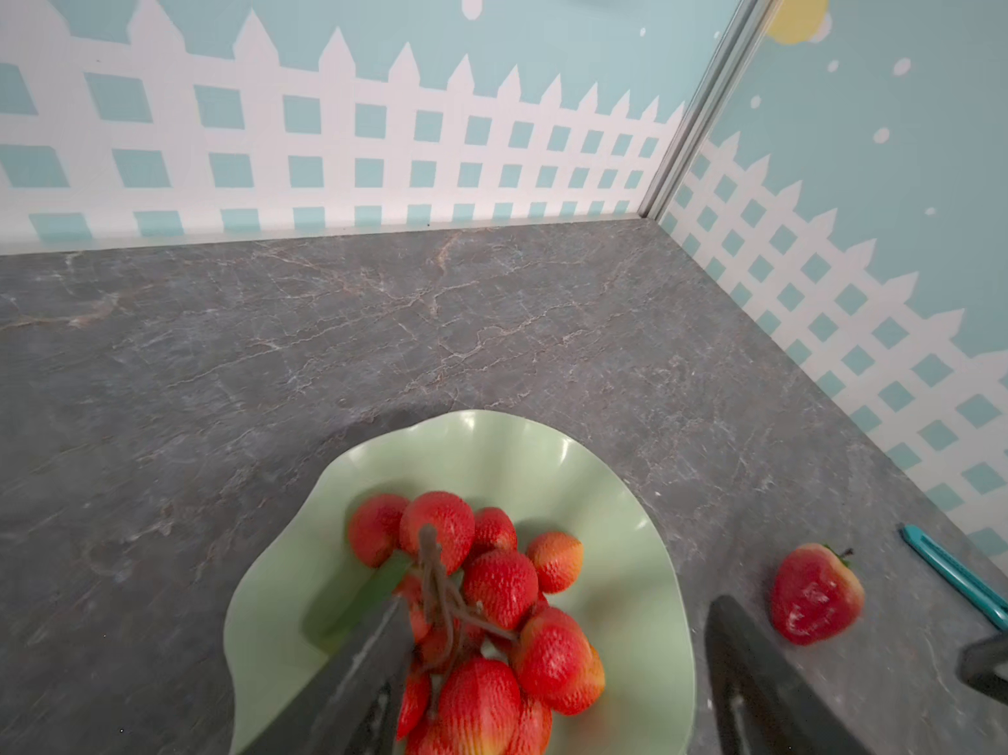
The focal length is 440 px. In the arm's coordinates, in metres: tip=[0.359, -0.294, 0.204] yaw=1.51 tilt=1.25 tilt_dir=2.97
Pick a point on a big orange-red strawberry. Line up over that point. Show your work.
Big orange-red strawberry: at (437, 508)
Where the gripper would land: (447, 725)
Offset right in the image ≈ -0.022 m
Offset up in the image ≈ 0.078 m
Image right, in the arm's axes = (cos(yaw), sin(yaw)) = (cos(1.51), sin(1.51)) = (0.061, 0.998)
Image up, in the arm's axes = (-sin(yaw), cos(yaw)) = (-0.998, 0.061)
Move = offset right * image right + offset up * image up = -0.022 * (0.061, 0.998) + 0.078 * (-0.998, 0.061) = (-0.079, -0.017) m
Goal = tip + move = (0.359, -0.294) + (-0.079, -0.017) = (0.280, -0.311) m
Distance to move = sqrt((-0.079)^2 + (-0.017)^2) = 0.081 m
Lined up before moving (within 0.02 m)? 0.081 >= 0.02, so no
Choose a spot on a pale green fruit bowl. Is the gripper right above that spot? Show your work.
Pale green fruit bowl: at (502, 460)
Where the gripper would land: (447, 725)
Offset right in the image ≈ 0.018 m
Offset up in the image ≈ 0.139 m
Image right, in the arm's axes = (cos(yaw), sin(yaw)) = (cos(1.51), sin(1.51)) = (0.061, 0.998)
Image up, in the arm's axes = (-sin(yaw), cos(yaw)) = (-0.998, 0.061)
Move = offset right * image right + offset up * image up = 0.018 * (0.061, 0.998) + 0.139 * (-0.998, 0.061) = (-0.138, 0.026) m
Goal = tip + move = (0.359, -0.294) + (-0.138, 0.026) = (0.221, -0.268) m
Distance to move = sqrt((-0.138)^2 + 0.026^2) = 0.140 m
Lined up (within 0.02 m)? 0.140 >= 0.02, so no
